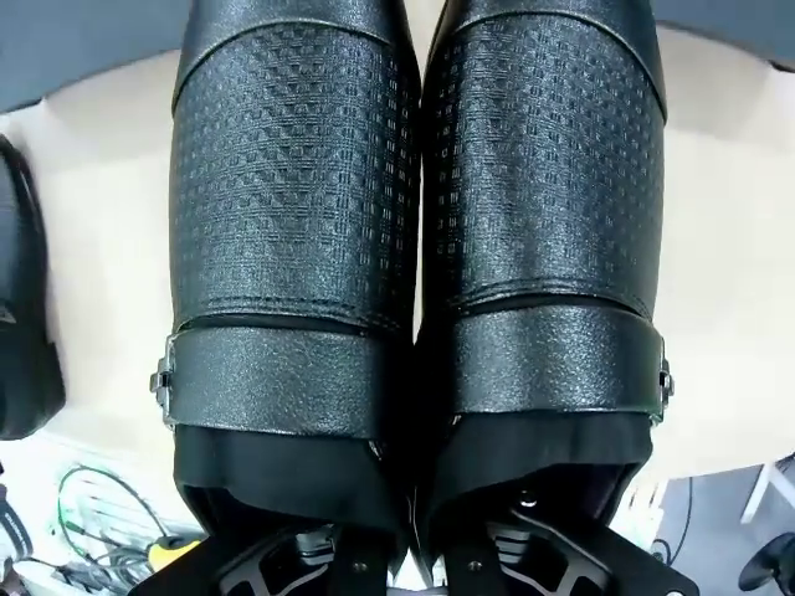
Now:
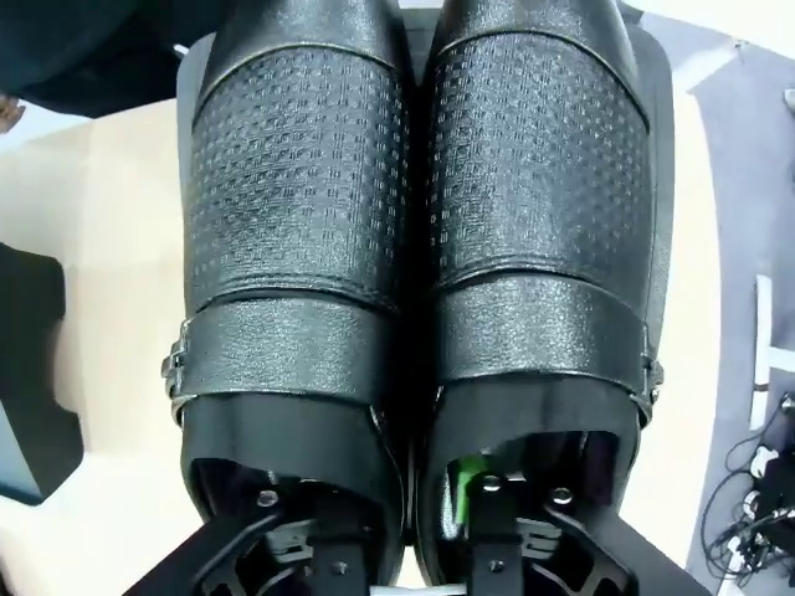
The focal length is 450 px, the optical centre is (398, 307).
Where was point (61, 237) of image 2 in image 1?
out of view
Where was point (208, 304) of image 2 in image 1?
on the gripper
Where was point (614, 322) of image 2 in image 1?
on the gripper
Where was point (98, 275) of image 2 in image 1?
out of view
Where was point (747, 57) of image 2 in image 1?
out of view
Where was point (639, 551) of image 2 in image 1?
on the gripper
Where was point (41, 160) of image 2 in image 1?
out of view
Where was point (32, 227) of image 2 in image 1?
out of view
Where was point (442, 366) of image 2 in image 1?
on the gripper
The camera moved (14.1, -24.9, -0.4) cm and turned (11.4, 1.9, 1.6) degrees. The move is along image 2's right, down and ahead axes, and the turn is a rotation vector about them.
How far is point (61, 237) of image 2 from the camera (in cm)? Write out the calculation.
Same point in image 1: out of view, so can't triangulate
Estimated depth: about 28.5 cm
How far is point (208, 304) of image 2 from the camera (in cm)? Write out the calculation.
Same point in image 1: it moves with the camera, so can't triangulate
Estimated depth: about 10.5 cm
